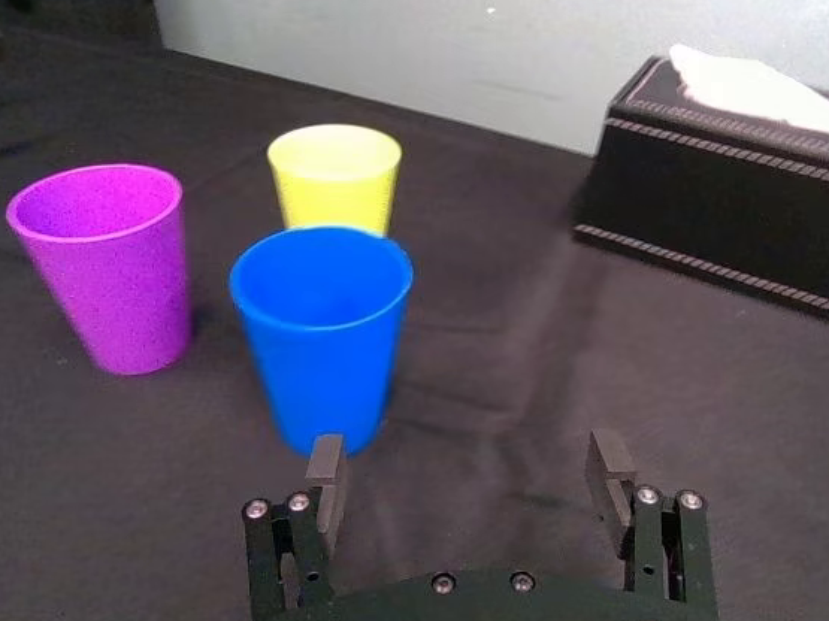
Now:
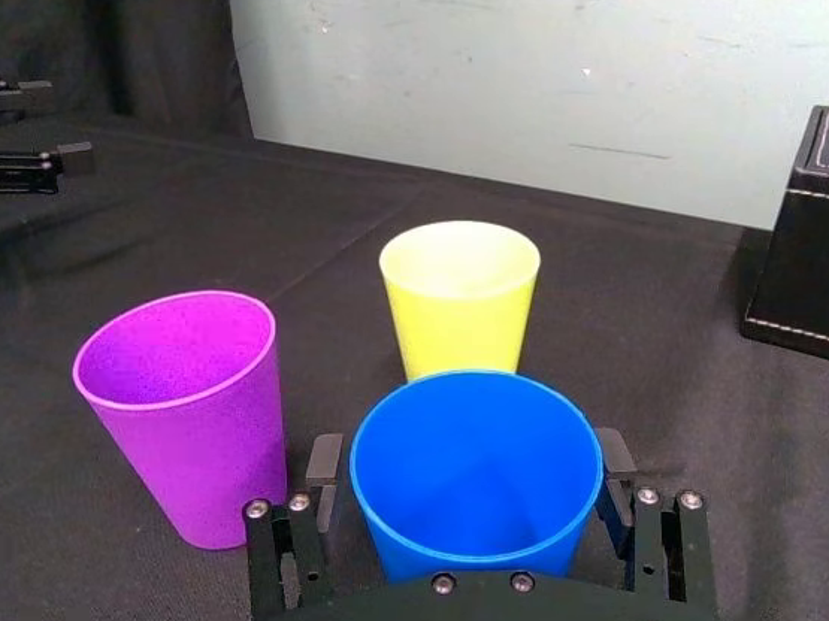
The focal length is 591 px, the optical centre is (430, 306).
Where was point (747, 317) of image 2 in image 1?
[577, 225]
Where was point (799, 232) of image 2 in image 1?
[614, 156]
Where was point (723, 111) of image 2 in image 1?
[606, 58]
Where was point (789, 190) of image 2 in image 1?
[606, 121]
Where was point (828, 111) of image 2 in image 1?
[658, 61]
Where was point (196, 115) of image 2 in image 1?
[102, 19]
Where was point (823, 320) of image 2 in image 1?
[632, 227]
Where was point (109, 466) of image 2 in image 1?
[32, 317]
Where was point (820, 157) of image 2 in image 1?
[634, 95]
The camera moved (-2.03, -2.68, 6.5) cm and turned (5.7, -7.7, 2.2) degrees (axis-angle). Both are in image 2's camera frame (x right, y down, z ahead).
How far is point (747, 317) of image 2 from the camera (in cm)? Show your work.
Same point in image 1: (577, 225)
Lens distortion: small
Without the rotation = (577, 225) rotated by (-5.7, 7.7, -2.2) degrees = (661, 275)
Shift in x = 661 − 747 = -86 px
Pixels from centre = 661 − 430 = 231 px
Depth = (focal length × move right − pixels from centre × move ahead) ÷ shift = (591 × (-2.03) − 231 × 6.5) ÷ (-86) = (-1199.73 − 1501.5) ÷ (-86) = -2701.23 ÷ (-86) = 31.4 cm
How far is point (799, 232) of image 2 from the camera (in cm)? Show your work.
Same point in image 1: (614, 156)
Lens distortion: small
Without the rotation = (614, 156) rotated by (-5.7, 7.7, -2.2) degrees = (695, 203)
Shift in x = 695 − 799 = -104 px
Pixels from centre = 695 − 430 = 265 px
Depth = (focal length × move right − pixels from centre × move ahead) ÷ shift = (591 × (-2.03) − 265 × 6.5) ÷ (-104) = (-1199.73 − 1722.5) ÷ (-104) = -2922.23 ÷ (-104) = 28.1 cm
